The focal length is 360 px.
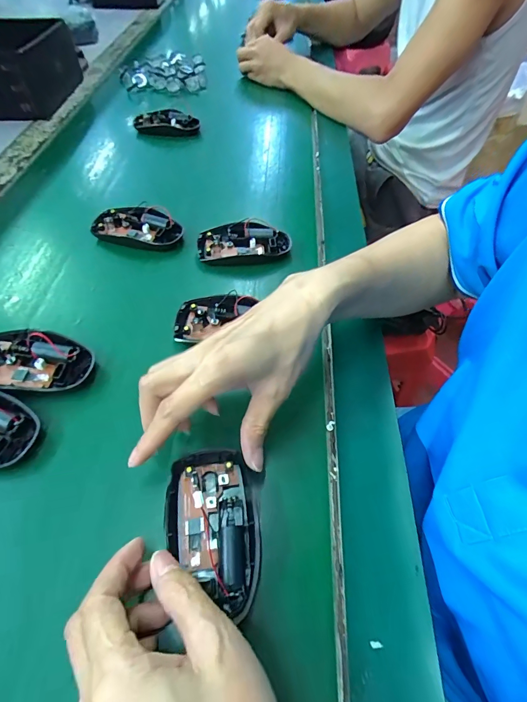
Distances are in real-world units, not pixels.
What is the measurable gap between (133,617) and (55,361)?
0.204 m

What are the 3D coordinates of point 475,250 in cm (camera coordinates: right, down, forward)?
(16.0, -7.6, 27.4)

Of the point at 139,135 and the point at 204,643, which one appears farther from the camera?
the point at 139,135

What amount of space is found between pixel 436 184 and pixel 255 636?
0.912 m

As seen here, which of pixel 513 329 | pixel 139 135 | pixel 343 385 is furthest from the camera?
pixel 139 135

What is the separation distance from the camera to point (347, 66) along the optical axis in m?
1.778

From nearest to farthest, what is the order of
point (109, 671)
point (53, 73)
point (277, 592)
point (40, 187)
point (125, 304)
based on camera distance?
point (109, 671) → point (277, 592) → point (125, 304) → point (40, 187) → point (53, 73)

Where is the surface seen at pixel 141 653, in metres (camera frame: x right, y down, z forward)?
(-0.053, 0.132, 0.158)

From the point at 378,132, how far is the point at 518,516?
59.4 centimetres

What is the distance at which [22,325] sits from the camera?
0.349 metres

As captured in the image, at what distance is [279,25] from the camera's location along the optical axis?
70.7 cm

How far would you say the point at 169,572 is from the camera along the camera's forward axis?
0.199m

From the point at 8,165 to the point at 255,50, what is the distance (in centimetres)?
49.1

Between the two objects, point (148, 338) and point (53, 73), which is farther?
point (53, 73)

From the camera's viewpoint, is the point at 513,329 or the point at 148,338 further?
the point at 148,338

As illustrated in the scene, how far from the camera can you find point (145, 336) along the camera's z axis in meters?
0.364

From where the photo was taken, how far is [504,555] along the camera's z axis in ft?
0.586

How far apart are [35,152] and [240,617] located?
2.110 feet

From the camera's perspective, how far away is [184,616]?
17.8 cm

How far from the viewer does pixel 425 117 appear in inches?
28.79

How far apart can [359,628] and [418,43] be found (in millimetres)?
712

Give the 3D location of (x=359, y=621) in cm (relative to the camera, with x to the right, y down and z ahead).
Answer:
(5.8, 16.5, 22.1)

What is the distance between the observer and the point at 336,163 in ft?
1.879
